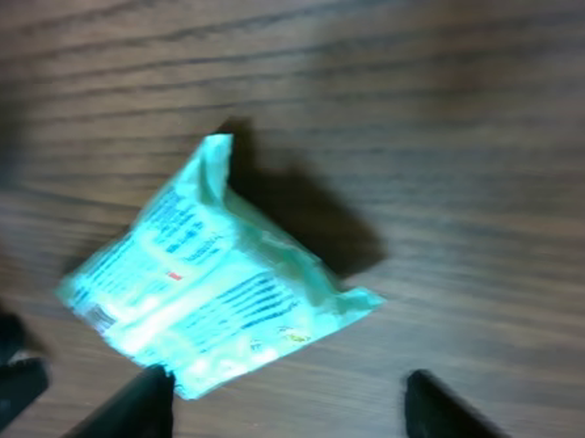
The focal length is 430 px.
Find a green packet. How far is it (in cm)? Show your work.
Position in the image: (206, 295)
Endpoints: (141, 212), (275, 358)
Apparent size = √((275 - 141)² + (358 - 212)²) = 198 px
Actual size ≈ 7.0 cm
Depth = focal length × actual size / apparent size = 430 × 7.0 / 198 = 15.2 cm
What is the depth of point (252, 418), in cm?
23.0
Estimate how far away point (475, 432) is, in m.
0.07
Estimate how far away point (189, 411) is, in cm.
24.2
